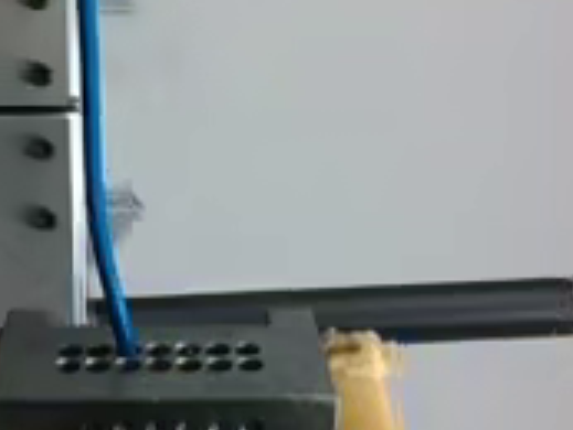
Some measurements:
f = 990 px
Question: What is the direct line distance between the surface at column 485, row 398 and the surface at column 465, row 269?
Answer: roughly 0.071 metres

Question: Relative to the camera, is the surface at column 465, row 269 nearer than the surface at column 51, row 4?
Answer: no

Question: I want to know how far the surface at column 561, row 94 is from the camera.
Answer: roughly 0.501 metres

